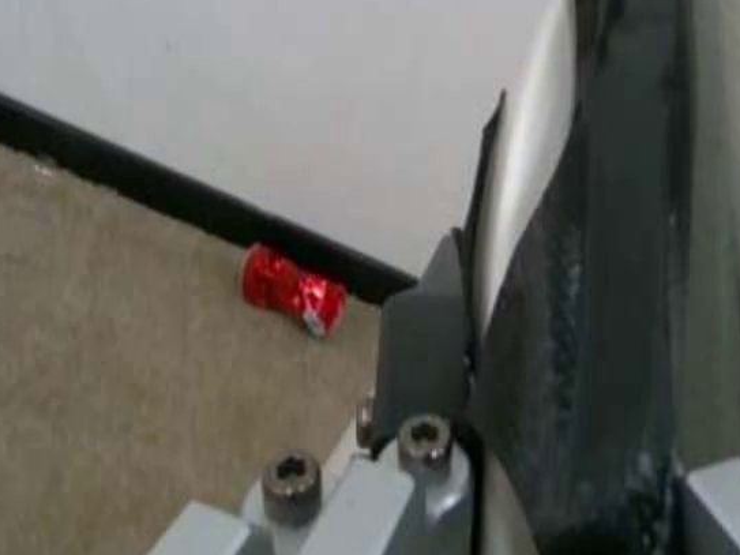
Guess the length of the crushed red can located at 293,288. (Unit: millimetres) Just the number.

132

Distance of the crushed red can located at 293,288 from the lens? (Unit: millimetres) Just the number.

862

